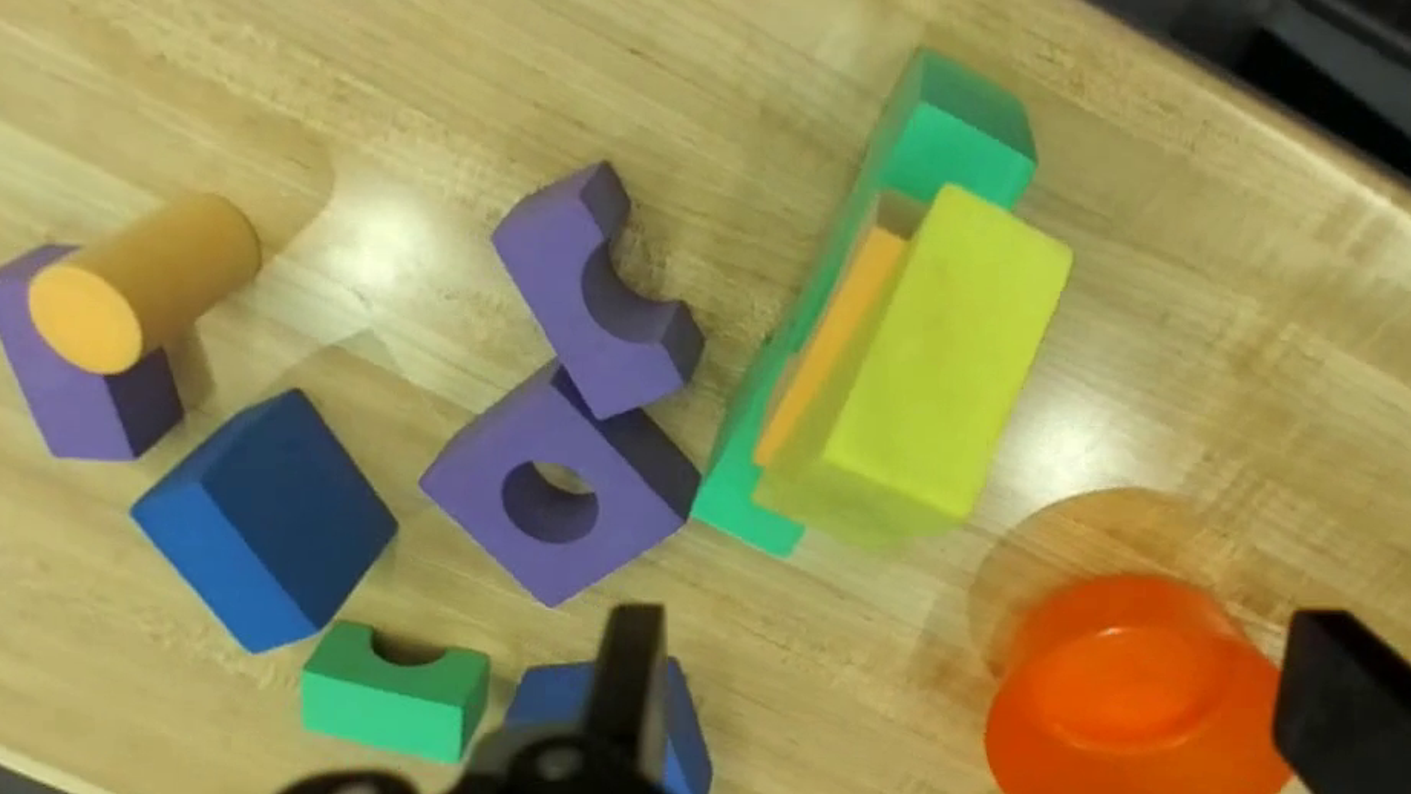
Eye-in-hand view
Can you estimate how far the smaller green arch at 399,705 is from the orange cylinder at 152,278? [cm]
21.4 centimeters

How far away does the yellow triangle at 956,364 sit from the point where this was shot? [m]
0.266 meters

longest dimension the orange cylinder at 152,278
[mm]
83 millimeters

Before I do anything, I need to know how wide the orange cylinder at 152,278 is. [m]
0.038 meters

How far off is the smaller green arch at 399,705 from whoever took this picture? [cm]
50.5 centimeters

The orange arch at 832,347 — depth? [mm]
294 millimeters

